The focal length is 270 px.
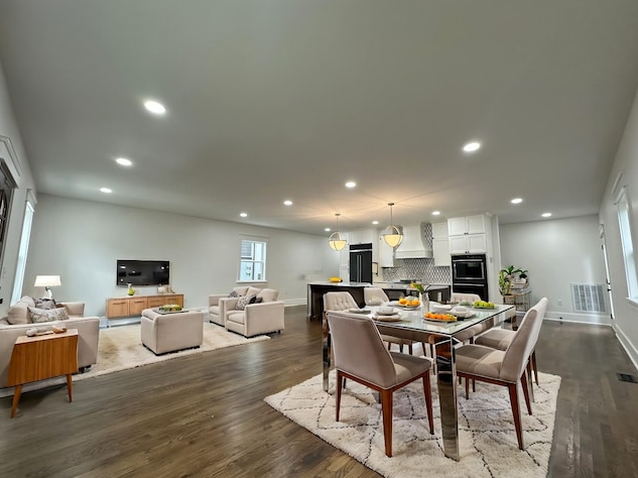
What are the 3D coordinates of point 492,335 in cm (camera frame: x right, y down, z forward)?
(181, 100, 285)

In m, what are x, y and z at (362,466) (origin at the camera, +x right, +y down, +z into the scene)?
(0.27, 1.42, 1.70)

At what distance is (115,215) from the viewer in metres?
6.25

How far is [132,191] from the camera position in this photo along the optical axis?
5095mm

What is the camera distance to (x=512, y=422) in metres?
2.18

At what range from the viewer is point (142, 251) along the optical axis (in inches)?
260

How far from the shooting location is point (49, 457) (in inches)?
70.9

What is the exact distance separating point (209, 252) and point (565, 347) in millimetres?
7981

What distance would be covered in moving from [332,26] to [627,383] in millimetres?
4475

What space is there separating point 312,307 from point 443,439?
5247 mm

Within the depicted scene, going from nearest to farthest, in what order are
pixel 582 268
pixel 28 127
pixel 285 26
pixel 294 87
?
pixel 285 26
pixel 294 87
pixel 28 127
pixel 582 268

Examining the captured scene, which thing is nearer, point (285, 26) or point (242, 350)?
point (285, 26)

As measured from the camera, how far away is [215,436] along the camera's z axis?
79.9 inches

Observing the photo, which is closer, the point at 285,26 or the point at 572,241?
the point at 285,26

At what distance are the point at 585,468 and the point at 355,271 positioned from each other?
7.67 meters

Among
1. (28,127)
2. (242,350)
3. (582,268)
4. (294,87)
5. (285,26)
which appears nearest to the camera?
(285,26)

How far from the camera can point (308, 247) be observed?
10499 mm

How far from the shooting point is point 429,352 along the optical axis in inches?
157

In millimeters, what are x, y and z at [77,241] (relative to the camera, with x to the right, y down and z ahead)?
(-5080, 55, 5765)

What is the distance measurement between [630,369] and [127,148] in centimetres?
669

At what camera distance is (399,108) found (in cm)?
245

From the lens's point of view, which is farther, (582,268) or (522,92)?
(582,268)

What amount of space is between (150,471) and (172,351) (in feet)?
8.79
